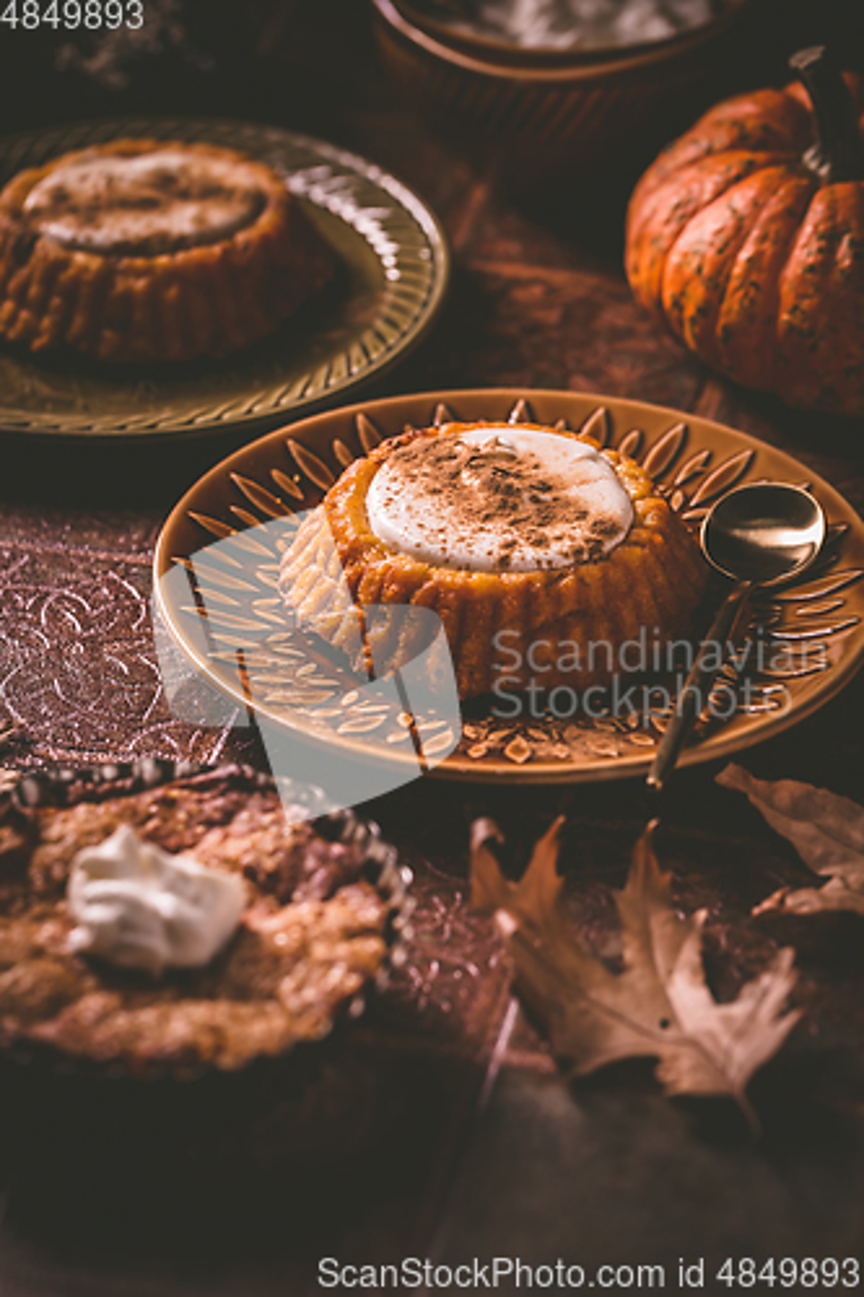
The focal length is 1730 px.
**Question:** Under 26 centimetres from the camera, the brown fallen leaf at (642, 984)? Write 1 for yes and 0 for no.
**Answer:** 0

**Question:** Which is the more distant of the spoon handle at (696, 686) and the spot at (657, 354)?
**Answer:** The spot at (657, 354).

**Question:** Give me the direct distance from the brown fallen leaf at (642, 984) to the whipped cream dollop at (499, 501). A rough figure will do. Say it as you would aloud.
**Answer:** Thirteen centimetres.

**Question:** Less than 63 centimetres from the camera: is that where the whipped cream dollop at (499, 501) is? Write 1 for yes and 0 for no.
**Answer:** 1

**Question:** Work out how far the small pumpkin pie with icing at (499, 553) is from the camera's viewpoint. A rough figure will do. Say it as you would aloud.
**Answer:** Forty-two centimetres.

